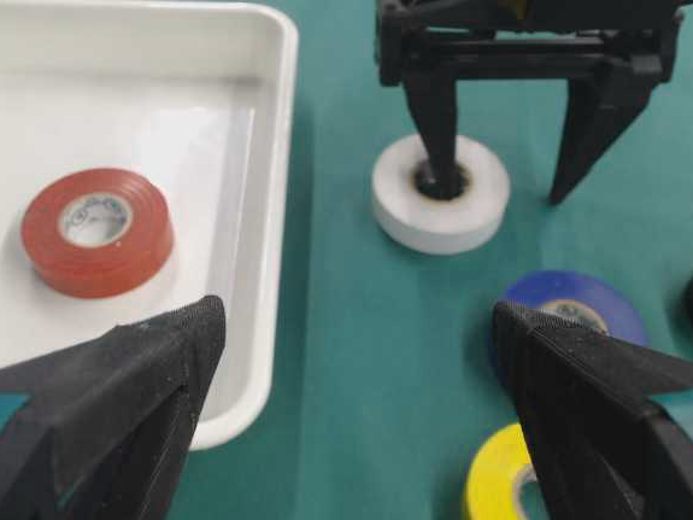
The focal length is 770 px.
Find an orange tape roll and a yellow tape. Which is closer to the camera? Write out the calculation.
Orange tape roll: pixel (95, 228), depth ≈ 41.2 cm
Yellow tape: pixel (495, 519), depth ≈ 31.5 cm
Compare the depths: 31.5 < 41.2
Closer: yellow tape
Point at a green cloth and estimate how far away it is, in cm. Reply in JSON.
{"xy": [388, 398], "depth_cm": 36.5}
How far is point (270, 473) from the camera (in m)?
0.34
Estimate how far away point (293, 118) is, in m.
0.47
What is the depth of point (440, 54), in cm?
33.0
